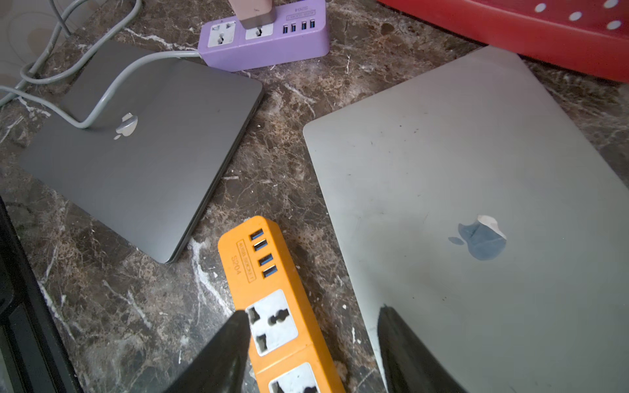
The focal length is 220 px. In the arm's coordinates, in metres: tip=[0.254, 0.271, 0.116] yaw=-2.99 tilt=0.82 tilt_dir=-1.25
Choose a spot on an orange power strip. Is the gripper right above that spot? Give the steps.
Orange power strip: pixel (272, 299)
Where the gripper would land: (335, 299)
Gap right in the picture ≈ -0.046 m
Gap up in the picture ≈ 0.001 m
Picture right, in the arm's axes = (cos(yaw), sin(yaw)) = (cos(-2.99), sin(-2.99)) = (-0.989, -0.151)
Picture up, in the arm's axes = (-sin(yaw), cos(yaw)) = (0.151, -0.989)
Move = gap right × picture right + gap up × picture up = -0.046 × (-0.989, -0.151) + 0.001 × (0.151, -0.989) = (0.046, 0.006) m
New position = tip + move = (0.254, 0.271) + (0.046, 0.006) = (0.300, 0.277) m
Distance to move = √(0.046² + 0.006²) = 0.046 m
Lined up (within 0.02 m)? 0.046 ≥ 0.02, so no
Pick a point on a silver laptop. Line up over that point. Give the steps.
Silver laptop: pixel (477, 204)
Where the gripper would land: (335, 299)
Gap right in the picture ≈ 0.118 m
Gap up in the picture ≈ 0.069 m
Picture right, in the arm's axes = (cos(yaw), sin(yaw)) = (cos(-2.99), sin(-2.99)) = (-0.989, -0.151)
Picture up, in the arm's axes = (-sin(yaw), cos(yaw)) = (0.151, -0.989)
Move = gap right × picture right + gap up × picture up = 0.118 × (-0.989, -0.151) + 0.069 × (0.151, -0.989) = (-0.106, -0.086) m
New position = tip + move = (0.254, 0.271) + (-0.106, -0.086) = (0.148, 0.185) m
Distance to move = √((-0.106)² + (-0.086)²) = 0.136 m
Already lined up (within 0.02 m)? 0.136 ≥ 0.02, so no
